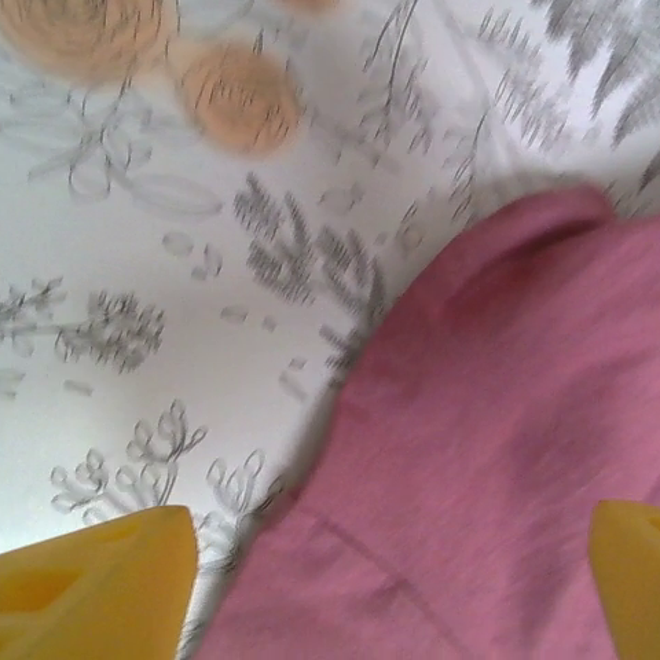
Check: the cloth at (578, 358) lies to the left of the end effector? No.
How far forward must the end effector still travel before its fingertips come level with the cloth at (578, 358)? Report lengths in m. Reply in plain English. Depth-wise, along the approach, the cloth at (578, 358) lies in front of the fingers by 0.056 m.
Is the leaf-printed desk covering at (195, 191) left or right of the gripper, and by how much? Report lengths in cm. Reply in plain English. The TCP must translate sideways to align with the leaf-printed desk covering at (195, 191), by 4.8 cm left.
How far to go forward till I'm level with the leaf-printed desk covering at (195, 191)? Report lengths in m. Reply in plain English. Looking down the gripper's axis, the fingertips are behind the leaf-printed desk covering at (195, 191) by 0.063 m.
